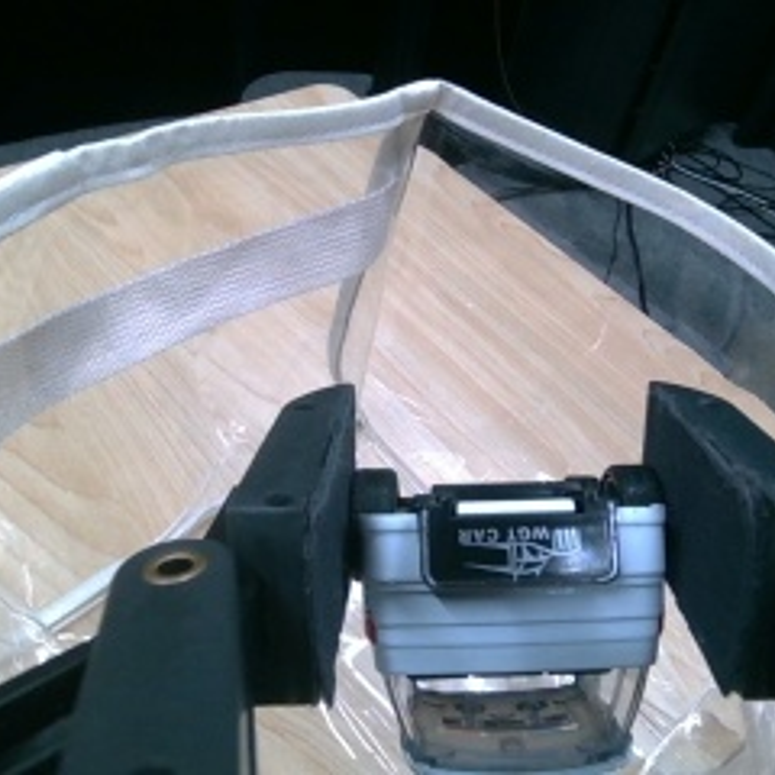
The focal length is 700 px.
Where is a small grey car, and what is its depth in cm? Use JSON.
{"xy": [511, 595], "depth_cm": 8.9}
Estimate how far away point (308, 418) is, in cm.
9.5
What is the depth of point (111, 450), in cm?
34.6
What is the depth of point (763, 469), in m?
0.08
